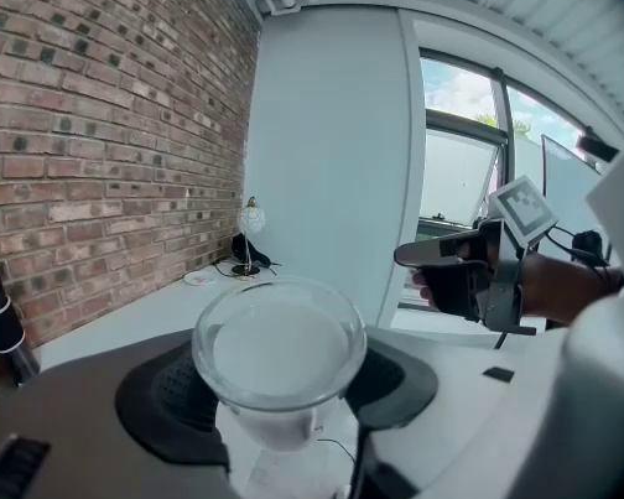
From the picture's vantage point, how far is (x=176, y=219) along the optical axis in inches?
25.84

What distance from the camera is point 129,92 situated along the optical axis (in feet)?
0.951

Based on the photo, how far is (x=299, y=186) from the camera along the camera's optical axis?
1.147 meters

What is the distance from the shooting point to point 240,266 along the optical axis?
3.119 feet

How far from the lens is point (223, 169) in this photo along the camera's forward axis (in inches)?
36.22

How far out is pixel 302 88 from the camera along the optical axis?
994 mm

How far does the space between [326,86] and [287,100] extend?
27.5 centimetres

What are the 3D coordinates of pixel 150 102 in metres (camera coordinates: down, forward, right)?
(-0.508, 0.378, -0.535)

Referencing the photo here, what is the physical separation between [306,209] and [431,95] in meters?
1.530

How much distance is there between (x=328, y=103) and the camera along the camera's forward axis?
1.006m

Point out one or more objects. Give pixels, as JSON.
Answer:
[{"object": "cup", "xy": [277, 354]}]

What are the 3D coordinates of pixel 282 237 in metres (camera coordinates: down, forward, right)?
(-0.082, 1.225, -0.192)

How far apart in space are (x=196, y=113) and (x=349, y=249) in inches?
44.40

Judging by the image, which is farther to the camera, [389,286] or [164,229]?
[389,286]

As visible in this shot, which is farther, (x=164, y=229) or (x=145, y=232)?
(x=164, y=229)

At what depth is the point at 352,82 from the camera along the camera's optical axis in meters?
0.956

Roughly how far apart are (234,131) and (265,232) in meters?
0.681

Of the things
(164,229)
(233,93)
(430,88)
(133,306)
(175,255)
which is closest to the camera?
(133,306)
